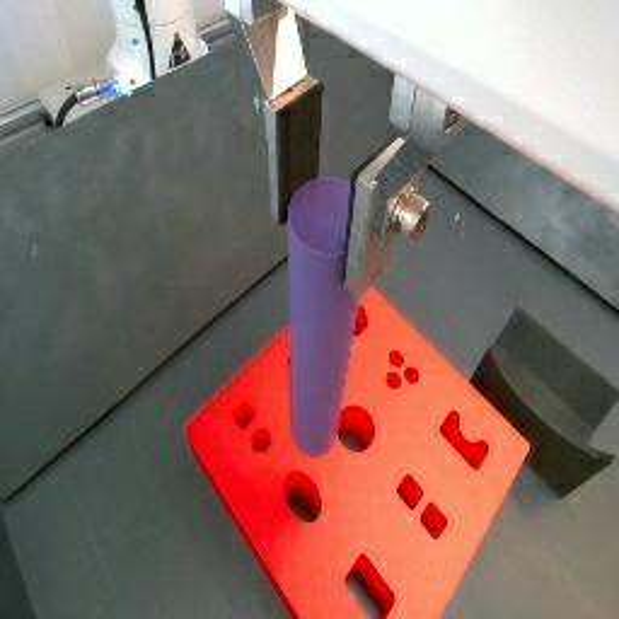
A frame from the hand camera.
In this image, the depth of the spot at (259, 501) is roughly 318 mm.
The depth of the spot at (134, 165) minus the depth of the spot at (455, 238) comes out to -138 mm.
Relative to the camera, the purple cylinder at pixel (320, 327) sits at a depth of 173 mm.
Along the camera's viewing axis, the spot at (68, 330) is 374 mm out.
